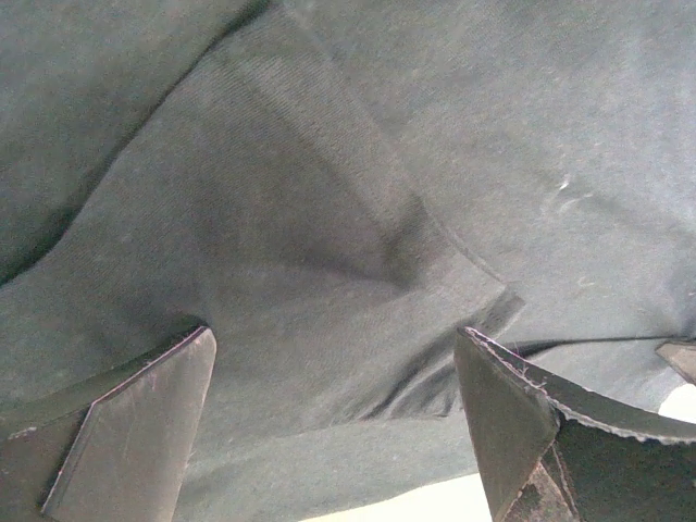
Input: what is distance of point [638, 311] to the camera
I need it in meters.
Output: ~0.293 metres
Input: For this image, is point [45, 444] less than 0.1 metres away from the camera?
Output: yes
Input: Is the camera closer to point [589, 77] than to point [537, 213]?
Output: yes
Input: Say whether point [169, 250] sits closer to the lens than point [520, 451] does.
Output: no
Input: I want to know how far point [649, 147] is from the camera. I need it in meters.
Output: ~0.189 metres
